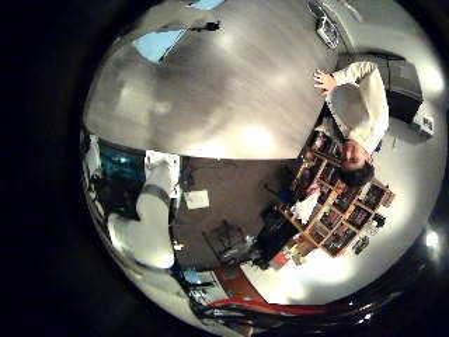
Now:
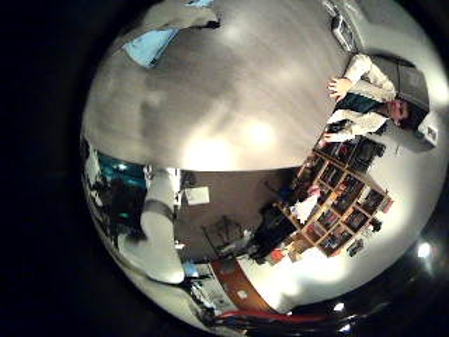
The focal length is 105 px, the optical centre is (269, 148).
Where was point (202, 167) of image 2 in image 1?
[202, 154]
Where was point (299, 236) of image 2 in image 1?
[302, 238]
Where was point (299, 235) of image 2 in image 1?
[302, 237]
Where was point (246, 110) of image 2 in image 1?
[243, 104]
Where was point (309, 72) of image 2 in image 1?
[297, 70]
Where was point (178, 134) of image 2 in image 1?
[183, 123]
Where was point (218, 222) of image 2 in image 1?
[218, 227]
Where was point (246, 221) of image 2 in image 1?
[247, 225]
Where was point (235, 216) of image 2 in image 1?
[235, 221]
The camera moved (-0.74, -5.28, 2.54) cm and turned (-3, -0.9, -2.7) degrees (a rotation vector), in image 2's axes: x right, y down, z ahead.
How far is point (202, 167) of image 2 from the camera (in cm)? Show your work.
Match in image 1: (202, 154)
Lens distortion: too large to triangulate
Estimated depth ≈ 25.1 cm
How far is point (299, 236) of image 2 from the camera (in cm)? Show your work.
Match in image 1: (302, 238)
Lens distortion: too large to triangulate
Estimated depth ≈ 171.8 cm
